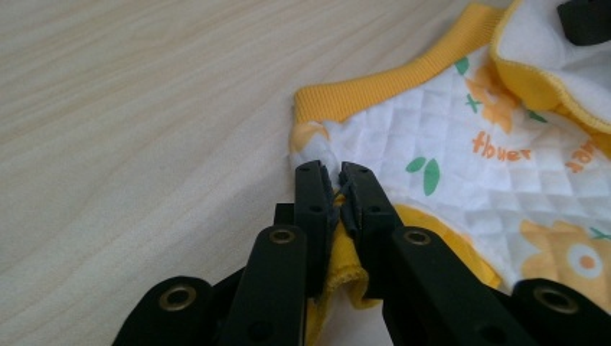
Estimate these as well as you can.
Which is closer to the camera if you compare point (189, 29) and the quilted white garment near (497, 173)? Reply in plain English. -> Between point (189, 29) and the quilted white garment near (497, 173), the lens is nearest to the quilted white garment near (497, 173).
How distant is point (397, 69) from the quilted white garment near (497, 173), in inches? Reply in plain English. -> The real-world distance between the quilted white garment near (497, 173) and point (397, 69) is approximately 2.1 in.
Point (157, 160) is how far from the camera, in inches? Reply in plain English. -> The z-distance from the camera to point (157, 160) is 4.9 in.
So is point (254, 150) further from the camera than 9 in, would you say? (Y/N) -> N.
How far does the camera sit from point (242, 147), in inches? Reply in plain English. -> Point (242, 147) has a depth from the camera of 5.2 in.
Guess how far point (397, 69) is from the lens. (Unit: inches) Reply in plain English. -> Seen from the camera, point (397, 69) lies at a depth of 4.9 in.
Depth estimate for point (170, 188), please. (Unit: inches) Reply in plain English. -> Looking through the camera, point (170, 188) is about 4.8 in away.
